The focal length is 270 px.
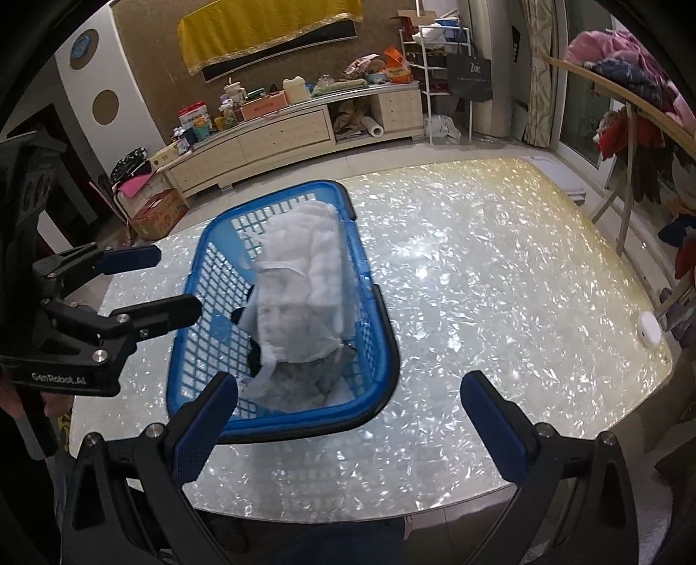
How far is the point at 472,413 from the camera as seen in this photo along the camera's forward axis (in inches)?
3.63

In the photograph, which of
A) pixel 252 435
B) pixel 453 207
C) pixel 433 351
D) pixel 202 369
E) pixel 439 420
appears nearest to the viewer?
pixel 252 435

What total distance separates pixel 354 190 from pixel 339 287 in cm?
33.0

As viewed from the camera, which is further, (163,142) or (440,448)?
(163,142)

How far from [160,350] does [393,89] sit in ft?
5.598

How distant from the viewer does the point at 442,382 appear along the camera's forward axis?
27.4cm

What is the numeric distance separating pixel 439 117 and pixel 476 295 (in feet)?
5.532

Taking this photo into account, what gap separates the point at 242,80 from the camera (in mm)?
1245

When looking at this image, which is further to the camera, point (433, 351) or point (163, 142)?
point (163, 142)

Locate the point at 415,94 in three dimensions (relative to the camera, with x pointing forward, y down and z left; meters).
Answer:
(1.277, -1.253, -0.411)

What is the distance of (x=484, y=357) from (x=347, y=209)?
0.227 metres

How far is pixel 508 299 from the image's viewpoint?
1.037 feet

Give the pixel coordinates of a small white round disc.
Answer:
(649,327)

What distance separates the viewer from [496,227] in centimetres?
39.3

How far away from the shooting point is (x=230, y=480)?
0.239 meters

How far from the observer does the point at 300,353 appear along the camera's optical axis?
24.2 centimetres

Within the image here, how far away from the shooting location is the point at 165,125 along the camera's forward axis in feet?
4.436

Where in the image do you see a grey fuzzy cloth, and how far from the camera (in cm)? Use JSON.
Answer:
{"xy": [305, 383], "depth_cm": 25.0}

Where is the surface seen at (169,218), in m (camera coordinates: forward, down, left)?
(1.451, -0.521, 1.219)
